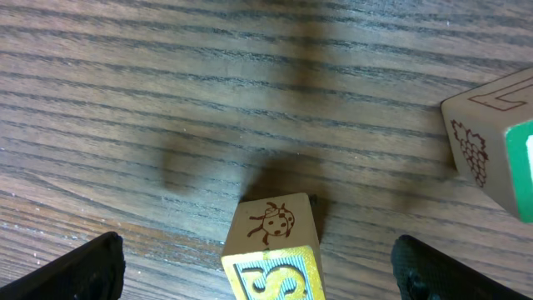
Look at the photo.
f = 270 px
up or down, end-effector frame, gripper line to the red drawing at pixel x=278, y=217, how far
up by 0.4 inches
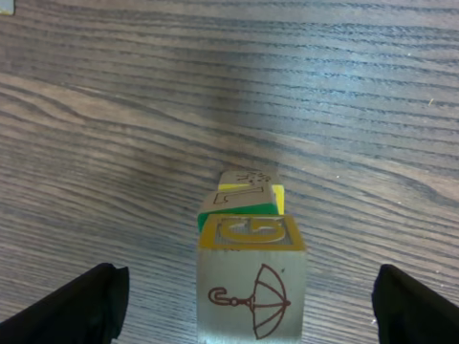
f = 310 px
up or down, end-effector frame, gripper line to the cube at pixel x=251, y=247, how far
up by 0.7 inches
